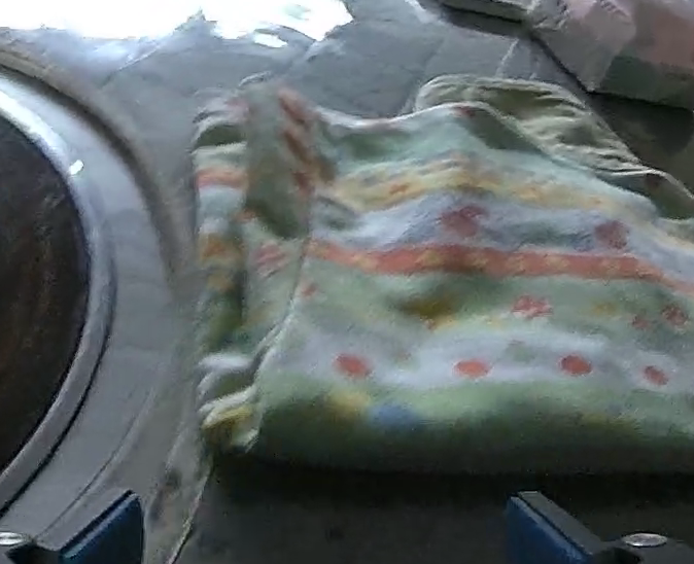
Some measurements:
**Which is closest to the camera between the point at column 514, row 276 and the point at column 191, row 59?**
the point at column 514, row 276

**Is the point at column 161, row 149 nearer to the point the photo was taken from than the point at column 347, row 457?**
no

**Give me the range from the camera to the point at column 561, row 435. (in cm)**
20.4 cm

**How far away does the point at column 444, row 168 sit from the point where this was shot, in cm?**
27.2 cm

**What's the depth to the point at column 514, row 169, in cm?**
29.1 cm

